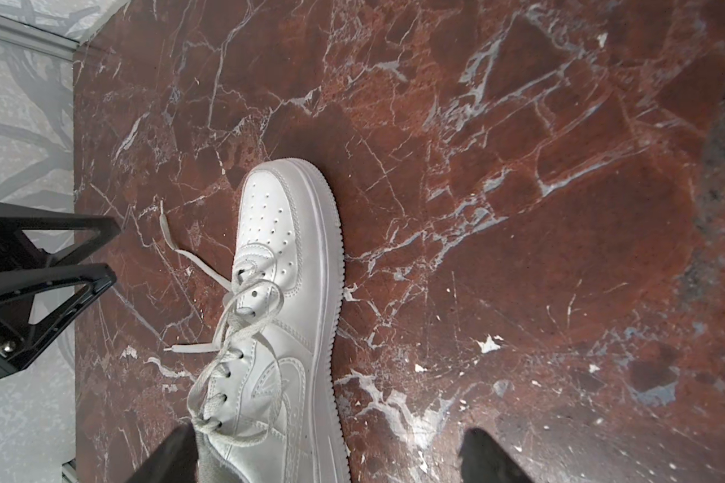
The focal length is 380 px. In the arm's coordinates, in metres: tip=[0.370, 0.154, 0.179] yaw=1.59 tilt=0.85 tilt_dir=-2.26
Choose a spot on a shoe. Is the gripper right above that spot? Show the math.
Shoe: at (293, 332)
Spot straight below the gripper: (510, 328)
Error right in the picture ~ -0.122 m
Error up in the picture ~ -0.010 m
Picture right, in the arm's axes = (cos(yaw), sin(yaw)) = (cos(1.59), sin(1.59)) = (-0.019, 1.000)
Picture up, in the arm's axes = (-sin(yaw), cos(yaw)) = (-1.000, -0.019)
Move = error right * picture right + error up * picture up = -0.122 * (-0.019, 1.000) + (-0.010) * (-1.000, -0.019) = (0.012, -0.122) m
New position = tip + move = (0.370, 0.154) + (0.012, -0.122) = (0.382, 0.032) m
Distance to move = sqrt(0.012**2 + (-0.122)**2) = 0.123 m
Lined up (within 0.02 m)? 0.123 >= 0.02, so no
